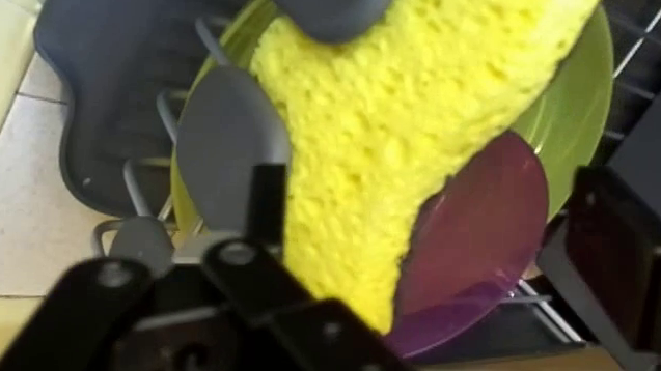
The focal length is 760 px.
**Question:** camera to the yellow sponge at (453,22) distance pls
**Answer:** That's 17.0cm.

**Question:** Work out how far the spot at pixel (146,133) is from the camera's viewpoint.
**Answer:** Its depth is about 31.3cm.

**Question:** quick q: the spot at pixel (20,311) under 20cm from the cam? Reply YES or NO.
**Answer:** NO.

**Question:** How far does the spot at pixel (88,114) lie from the point of view of this shot?
**Answer:** I'd say 29.4cm.

**Question:** Check whether the spot at pixel (429,8) lies at a greater depth than the spot at pixel (142,86). Reply YES or NO.
**Answer:** NO.

